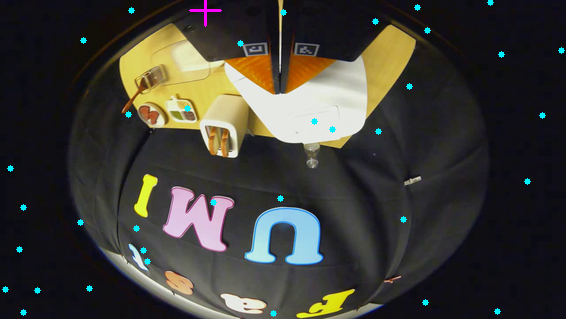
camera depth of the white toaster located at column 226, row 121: 36 cm
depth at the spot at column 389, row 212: 50 cm
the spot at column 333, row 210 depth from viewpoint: 53 cm
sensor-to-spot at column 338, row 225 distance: 50 cm
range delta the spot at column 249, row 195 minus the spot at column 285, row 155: -9 cm
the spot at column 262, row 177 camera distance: 60 cm
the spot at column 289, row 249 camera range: 46 cm
